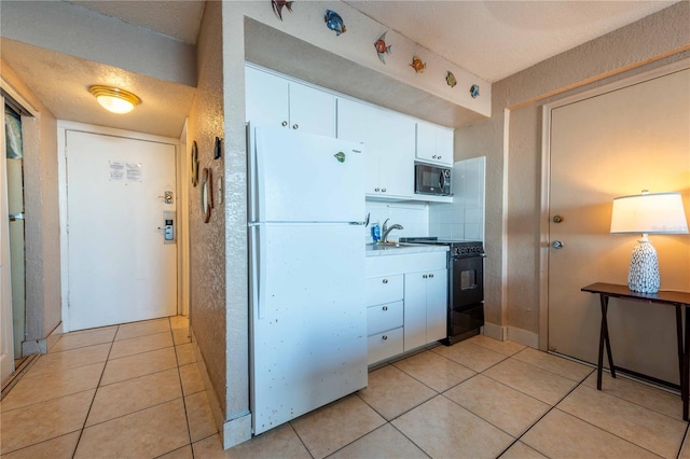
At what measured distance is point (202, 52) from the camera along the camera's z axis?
187cm

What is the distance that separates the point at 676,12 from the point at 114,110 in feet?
12.7

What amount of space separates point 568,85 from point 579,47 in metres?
0.27

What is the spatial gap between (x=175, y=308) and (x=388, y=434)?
115 inches

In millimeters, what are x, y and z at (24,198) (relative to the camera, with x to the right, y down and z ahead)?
(-2570, -246, 2268)

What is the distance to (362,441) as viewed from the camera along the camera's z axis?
55.9 inches

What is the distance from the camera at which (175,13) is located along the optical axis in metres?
1.77

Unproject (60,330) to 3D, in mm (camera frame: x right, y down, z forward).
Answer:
(-2763, 980, 2752)

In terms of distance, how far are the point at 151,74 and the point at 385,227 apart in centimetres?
227

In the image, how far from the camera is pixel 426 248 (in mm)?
2359

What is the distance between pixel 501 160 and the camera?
269 cm

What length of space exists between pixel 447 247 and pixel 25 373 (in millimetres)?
3375

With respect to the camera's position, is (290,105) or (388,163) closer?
(290,105)

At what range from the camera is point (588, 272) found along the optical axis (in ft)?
7.23

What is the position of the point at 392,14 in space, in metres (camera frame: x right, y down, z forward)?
(0.32, -1.41, 1.86)

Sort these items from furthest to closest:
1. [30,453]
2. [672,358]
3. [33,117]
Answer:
1. [33,117]
2. [672,358]
3. [30,453]

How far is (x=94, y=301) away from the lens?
2.93 m

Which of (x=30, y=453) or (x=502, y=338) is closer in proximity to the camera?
(x=30, y=453)

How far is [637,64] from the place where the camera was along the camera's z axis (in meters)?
1.92

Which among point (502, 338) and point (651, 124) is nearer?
point (651, 124)

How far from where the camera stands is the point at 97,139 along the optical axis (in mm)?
2895

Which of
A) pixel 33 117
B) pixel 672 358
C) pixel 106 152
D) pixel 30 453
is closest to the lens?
pixel 30 453

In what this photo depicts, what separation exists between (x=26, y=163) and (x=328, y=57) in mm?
2572
